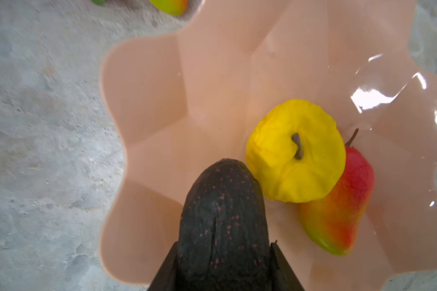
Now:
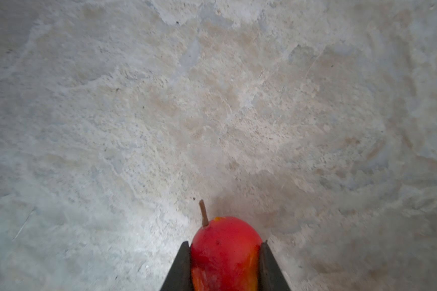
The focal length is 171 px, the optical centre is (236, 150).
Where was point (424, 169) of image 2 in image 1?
out of view
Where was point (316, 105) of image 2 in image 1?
out of view
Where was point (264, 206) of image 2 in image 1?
out of view
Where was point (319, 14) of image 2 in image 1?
out of view
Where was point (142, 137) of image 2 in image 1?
out of view
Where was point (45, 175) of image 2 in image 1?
out of view
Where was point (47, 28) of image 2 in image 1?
out of view
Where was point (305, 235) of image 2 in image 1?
out of view
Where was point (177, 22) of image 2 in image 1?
out of view
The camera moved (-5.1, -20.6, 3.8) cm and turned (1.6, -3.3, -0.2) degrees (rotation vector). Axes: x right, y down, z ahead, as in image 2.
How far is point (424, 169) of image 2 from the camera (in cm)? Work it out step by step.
Same point in image 1: out of view, so can't triangulate
Depth ≈ 13.1 cm
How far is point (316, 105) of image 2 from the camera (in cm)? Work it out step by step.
Same point in image 1: out of view, so can't triangulate
Depth ≈ 12.6 cm
